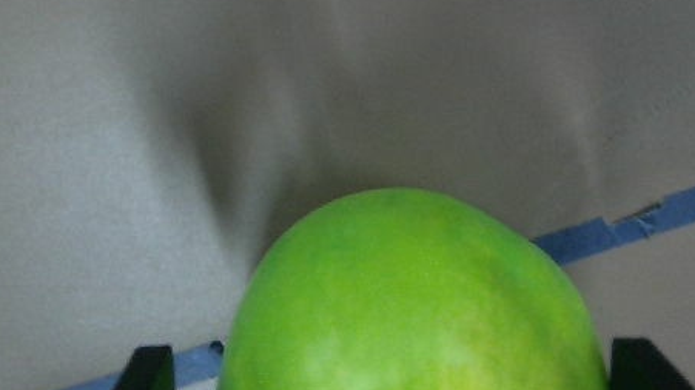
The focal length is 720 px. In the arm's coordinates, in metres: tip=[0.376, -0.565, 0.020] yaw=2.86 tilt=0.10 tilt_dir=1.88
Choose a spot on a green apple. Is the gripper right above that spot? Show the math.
Green apple: pixel (409, 338)
Spot straight below the gripper: (375, 306)
Gap right in the picture ≈ 0.000 m
Gap up in the picture ≈ 0.024 m (measured in the arm's xy plane; from this camera angle, the point appears below the landing spot)
Picture right, in the arm's axes = (cos(yaw), sin(yaw)) = (cos(2.86), sin(2.86)) = (-0.961, 0.278)
Picture up, in the arm's axes = (-sin(yaw), cos(yaw)) = (-0.278, -0.961)
Move = gap right · picture right + gap up · picture up = 0.000 · (-0.961, 0.278) + 0.024 · (-0.278, -0.961) = (-0.007, -0.023) m
Target = tip + move = (0.376, -0.565) + (-0.007, -0.023) = (0.369, -0.588) m
Distance to move = √((-0.007)² + (-0.023)²) = 0.024 m
Lined up (within 0.02 m)? 0.024 ≥ 0.02, so no
